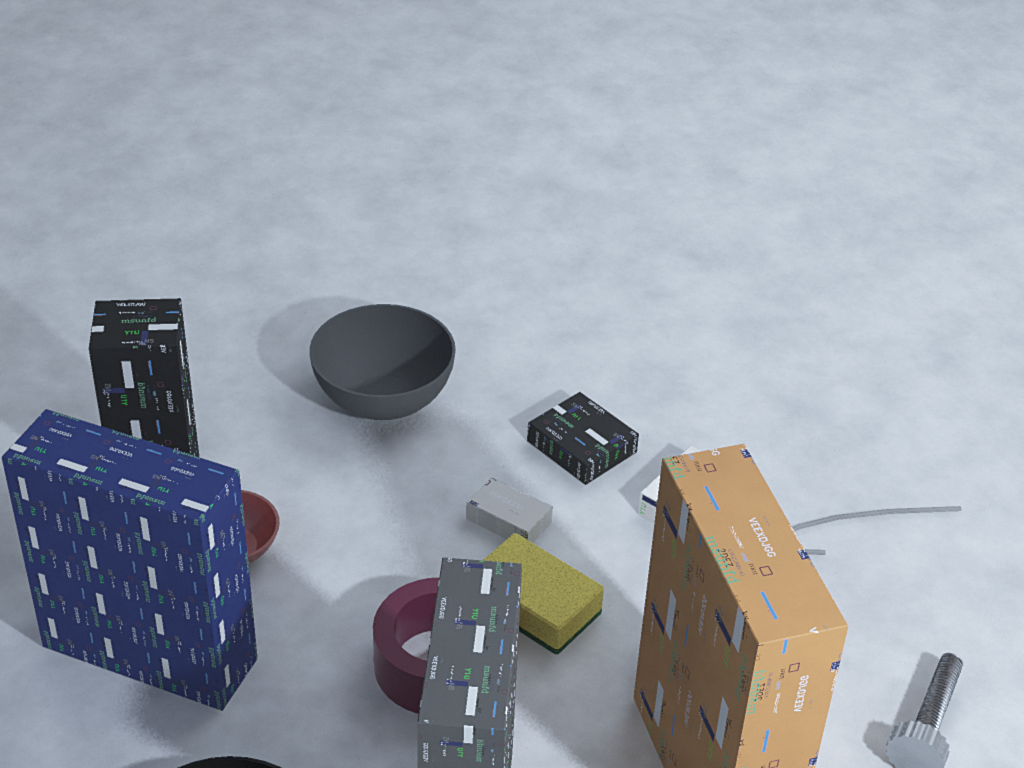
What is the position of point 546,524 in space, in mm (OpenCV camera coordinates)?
(32, 129, 1600)

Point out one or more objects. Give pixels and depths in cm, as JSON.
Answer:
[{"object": "box", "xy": [471, 667], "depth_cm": 119.1}]

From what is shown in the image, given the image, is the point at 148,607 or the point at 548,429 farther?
the point at 548,429

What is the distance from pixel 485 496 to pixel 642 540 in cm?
14.9

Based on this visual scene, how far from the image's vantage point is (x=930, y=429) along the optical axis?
1.73 metres

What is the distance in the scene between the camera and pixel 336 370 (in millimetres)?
1737

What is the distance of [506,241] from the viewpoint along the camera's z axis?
76.41 inches

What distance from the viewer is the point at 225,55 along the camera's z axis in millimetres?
2225

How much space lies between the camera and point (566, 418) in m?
1.68

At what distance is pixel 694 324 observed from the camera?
6.035 feet

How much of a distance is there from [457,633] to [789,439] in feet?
1.95

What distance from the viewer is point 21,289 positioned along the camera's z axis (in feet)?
6.06

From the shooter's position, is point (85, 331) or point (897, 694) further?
point (85, 331)

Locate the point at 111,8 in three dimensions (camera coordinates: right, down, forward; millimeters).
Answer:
(-530, -497, 2307)

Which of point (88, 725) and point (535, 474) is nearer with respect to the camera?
point (88, 725)

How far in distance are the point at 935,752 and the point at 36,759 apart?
714 millimetres

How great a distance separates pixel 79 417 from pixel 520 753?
581mm

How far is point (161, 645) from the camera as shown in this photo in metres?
1.41
